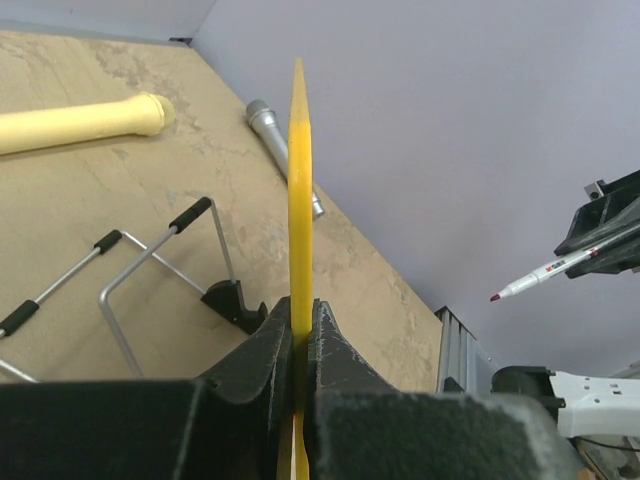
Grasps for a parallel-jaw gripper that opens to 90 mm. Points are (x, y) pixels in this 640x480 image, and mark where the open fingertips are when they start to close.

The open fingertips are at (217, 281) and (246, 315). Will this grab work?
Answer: No

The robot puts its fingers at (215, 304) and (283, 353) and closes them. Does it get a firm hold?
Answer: No

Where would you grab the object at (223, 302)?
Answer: [[203, 273], [260, 323]]

